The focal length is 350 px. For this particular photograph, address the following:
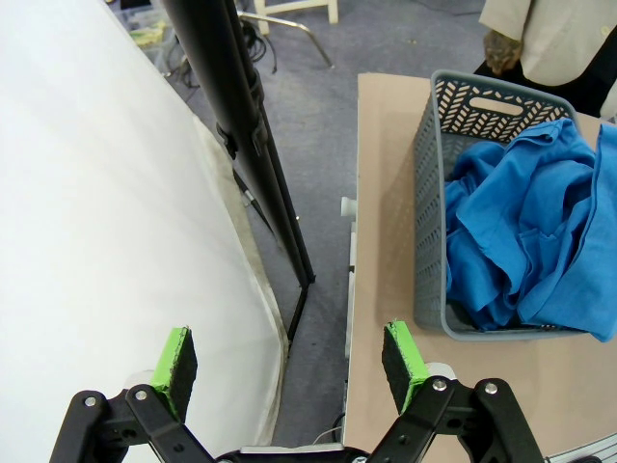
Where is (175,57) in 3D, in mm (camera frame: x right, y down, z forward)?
(-692, -928, 1588)

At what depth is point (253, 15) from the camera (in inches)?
55.47

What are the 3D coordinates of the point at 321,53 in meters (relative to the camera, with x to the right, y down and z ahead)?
(0.063, -0.831, 1.466)

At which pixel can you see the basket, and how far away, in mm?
(434, 194), 352 mm

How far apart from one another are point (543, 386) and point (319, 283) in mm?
981

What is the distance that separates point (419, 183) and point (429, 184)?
5.0cm

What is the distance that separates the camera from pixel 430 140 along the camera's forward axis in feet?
1.217

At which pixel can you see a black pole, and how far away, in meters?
(245, 134), 0.219 meters

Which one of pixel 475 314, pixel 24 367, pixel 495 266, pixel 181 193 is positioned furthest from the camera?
pixel 181 193

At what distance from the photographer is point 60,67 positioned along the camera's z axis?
450 millimetres

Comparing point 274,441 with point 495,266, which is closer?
point 495,266

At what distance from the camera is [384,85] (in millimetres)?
507

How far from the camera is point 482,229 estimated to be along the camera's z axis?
0.315 meters

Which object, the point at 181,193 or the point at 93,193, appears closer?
the point at 93,193

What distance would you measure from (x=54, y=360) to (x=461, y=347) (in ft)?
1.545

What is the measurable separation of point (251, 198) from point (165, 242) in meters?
0.781

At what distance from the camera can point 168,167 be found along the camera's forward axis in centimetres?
83.9

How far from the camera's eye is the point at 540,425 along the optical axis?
0.370 metres

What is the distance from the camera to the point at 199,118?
4.980 feet
